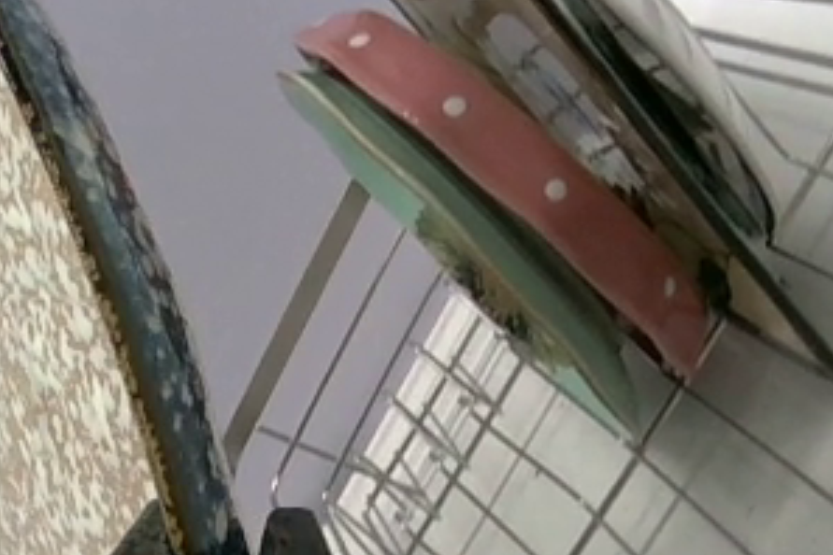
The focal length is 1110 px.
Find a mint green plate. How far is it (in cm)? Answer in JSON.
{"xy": [553, 318], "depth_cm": 35.1}
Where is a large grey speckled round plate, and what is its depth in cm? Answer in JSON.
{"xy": [4, 326], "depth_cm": 20.7}
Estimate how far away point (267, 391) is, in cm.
58.6
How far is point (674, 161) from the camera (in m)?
0.296
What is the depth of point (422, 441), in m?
0.624
